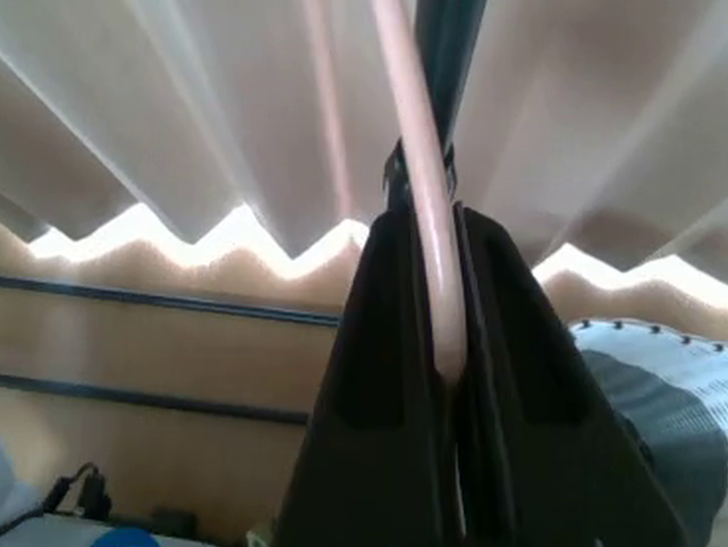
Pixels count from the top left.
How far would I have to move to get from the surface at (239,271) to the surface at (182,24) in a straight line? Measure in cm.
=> 52.6 centimetres.
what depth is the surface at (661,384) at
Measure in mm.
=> 766 millimetres.
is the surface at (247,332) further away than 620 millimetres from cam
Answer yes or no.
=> Yes.
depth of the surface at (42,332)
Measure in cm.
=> 102.5 centimetres.
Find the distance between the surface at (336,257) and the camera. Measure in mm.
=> 1046 millimetres.
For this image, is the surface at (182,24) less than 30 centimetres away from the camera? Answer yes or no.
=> No.
